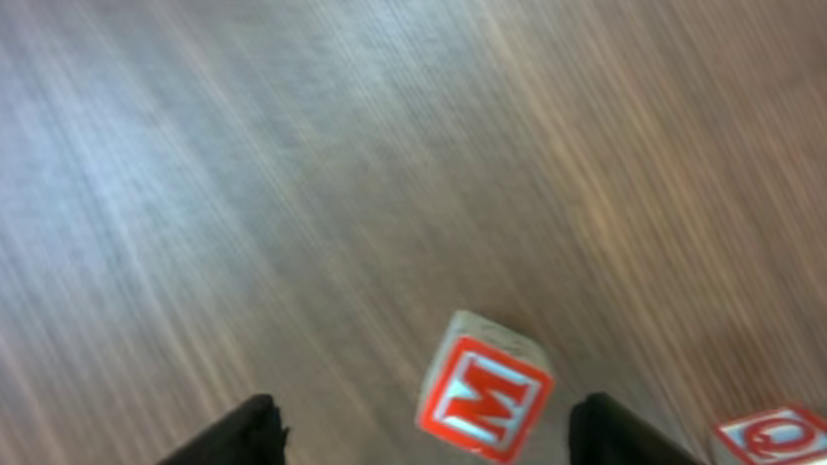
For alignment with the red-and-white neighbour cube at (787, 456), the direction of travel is right.
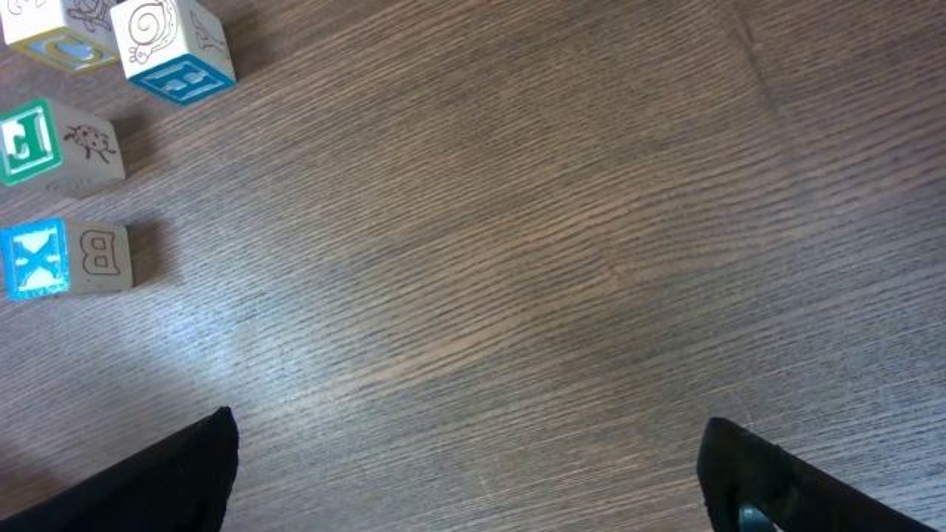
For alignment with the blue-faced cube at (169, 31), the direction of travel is left.
